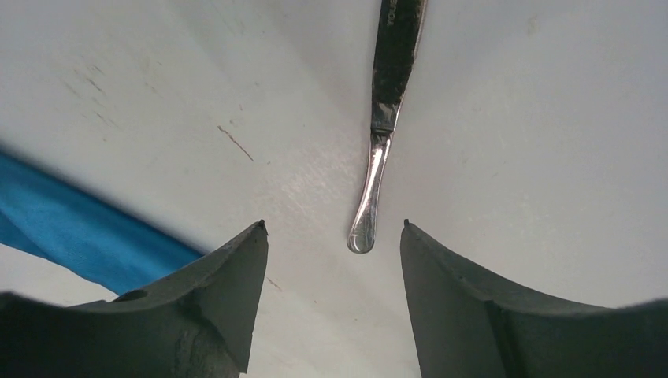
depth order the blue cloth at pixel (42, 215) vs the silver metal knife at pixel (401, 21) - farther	The blue cloth
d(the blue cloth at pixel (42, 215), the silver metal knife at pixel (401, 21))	0.233 m
